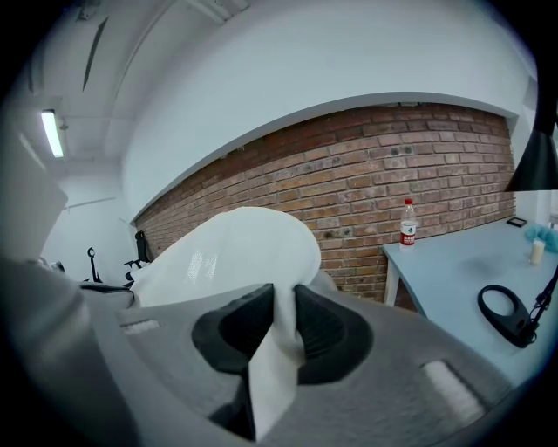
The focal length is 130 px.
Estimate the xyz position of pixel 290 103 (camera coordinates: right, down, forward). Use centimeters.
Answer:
(4.1, -48.8, 44.8)

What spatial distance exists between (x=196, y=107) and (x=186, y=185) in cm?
64.0

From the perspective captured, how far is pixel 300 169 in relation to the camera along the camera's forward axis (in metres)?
0.639

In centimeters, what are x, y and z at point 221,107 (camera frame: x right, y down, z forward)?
(-32.4, -61.6, 56.1)

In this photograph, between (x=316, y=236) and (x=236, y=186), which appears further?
(x=236, y=186)

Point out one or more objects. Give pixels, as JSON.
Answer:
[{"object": "cushion", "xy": [231, 253]}]

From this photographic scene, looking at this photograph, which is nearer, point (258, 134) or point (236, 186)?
point (258, 134)

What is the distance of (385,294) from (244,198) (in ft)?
3.332

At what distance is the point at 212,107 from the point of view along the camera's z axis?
0.581 meters

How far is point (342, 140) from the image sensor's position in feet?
1.749

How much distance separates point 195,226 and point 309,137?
1123 mm

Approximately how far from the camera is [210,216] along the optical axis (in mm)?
951

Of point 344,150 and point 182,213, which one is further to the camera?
point 182,213

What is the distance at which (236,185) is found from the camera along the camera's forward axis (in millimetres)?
800

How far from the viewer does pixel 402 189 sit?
0.480 metres

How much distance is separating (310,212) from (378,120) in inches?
22.50

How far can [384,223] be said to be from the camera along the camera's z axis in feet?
1.787

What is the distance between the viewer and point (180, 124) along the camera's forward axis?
704 millimetres
